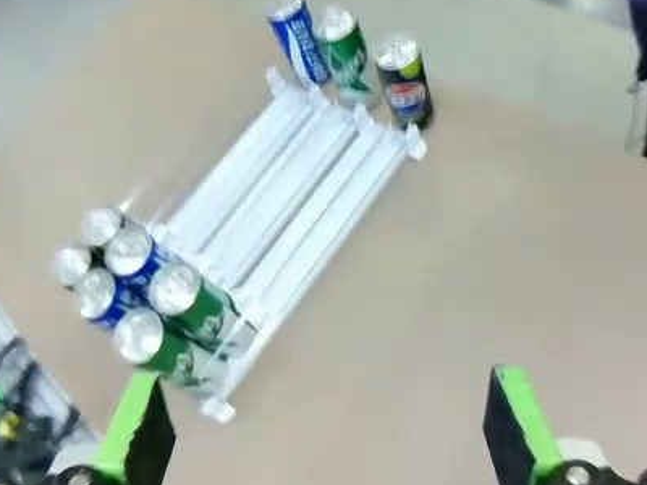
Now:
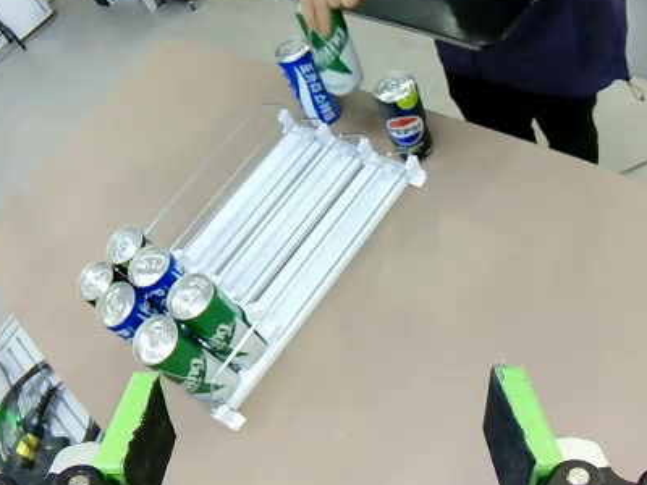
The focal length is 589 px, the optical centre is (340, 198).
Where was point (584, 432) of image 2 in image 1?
[584, 431]
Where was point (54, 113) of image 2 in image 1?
[31, 58]
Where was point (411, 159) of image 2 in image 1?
[411, 129]
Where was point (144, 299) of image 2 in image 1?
[125, 287]
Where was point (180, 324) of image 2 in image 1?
[164, 318]
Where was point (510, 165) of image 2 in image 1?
[516, 139]
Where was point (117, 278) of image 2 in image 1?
[95, 263]
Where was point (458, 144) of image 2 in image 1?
[462, 114]
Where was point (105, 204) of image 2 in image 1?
[82, 169]
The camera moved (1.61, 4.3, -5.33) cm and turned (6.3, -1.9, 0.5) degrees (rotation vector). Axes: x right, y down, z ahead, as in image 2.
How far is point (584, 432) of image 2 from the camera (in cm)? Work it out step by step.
In image 1: (584, 431)
Lens distortion: too large to triangulate
Depth by eye ≈ 49.3 cm
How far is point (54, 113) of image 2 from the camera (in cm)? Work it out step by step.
In image 1: (31, 58)
Lens distortion: too large to triangulate
Depth by eye ≈ 280.9 cm
